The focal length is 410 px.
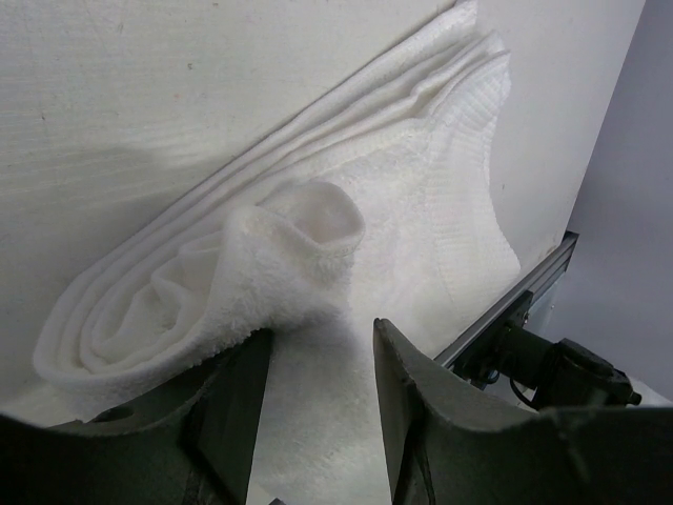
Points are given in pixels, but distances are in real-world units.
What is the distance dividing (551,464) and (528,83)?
35.1cm

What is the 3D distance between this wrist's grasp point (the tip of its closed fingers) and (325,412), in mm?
35

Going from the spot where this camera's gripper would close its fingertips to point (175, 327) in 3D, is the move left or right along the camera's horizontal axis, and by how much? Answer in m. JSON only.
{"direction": "left", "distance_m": 0.039}

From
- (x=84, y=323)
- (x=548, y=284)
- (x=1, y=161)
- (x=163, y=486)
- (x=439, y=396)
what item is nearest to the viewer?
(x=163, y=486)

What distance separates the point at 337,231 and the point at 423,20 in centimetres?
12.8

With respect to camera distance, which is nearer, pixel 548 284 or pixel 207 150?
pixel 207 150

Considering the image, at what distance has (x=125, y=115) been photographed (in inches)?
4.70

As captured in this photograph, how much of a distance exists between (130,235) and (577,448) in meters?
0.14

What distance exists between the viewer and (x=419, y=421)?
7.0 centimetres

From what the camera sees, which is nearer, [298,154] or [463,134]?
[298,154]

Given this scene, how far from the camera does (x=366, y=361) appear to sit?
15.4 cm

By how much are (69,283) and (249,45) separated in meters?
0.10

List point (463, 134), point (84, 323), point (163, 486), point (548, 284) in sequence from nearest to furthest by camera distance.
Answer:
point (163, 486) < point (84, 323) < point (463, 134) < point (548, 284)

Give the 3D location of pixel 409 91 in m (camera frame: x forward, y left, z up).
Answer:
(0.208, -0.034, 0.084)

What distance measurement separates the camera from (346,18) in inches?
6.54

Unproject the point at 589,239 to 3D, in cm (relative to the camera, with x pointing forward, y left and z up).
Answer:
(68.4, -41.4, 2.8)

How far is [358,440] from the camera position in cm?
16.2

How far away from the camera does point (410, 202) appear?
9.15 inches

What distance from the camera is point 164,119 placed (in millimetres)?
128

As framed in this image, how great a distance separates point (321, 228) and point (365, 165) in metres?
0.06

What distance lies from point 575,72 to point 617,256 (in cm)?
39.3

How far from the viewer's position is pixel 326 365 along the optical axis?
0.483 ft

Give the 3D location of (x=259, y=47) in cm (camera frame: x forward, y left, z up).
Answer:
(14.3, 3.0, 7.3)

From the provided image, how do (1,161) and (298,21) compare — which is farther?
(298,21)

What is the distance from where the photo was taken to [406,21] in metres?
0.19

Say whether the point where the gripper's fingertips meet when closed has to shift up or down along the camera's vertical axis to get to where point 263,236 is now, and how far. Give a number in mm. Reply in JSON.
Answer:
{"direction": "up", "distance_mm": 30}

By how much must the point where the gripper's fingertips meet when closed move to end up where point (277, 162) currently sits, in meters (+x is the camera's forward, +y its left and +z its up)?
(0.016, 0.018, 0.062)
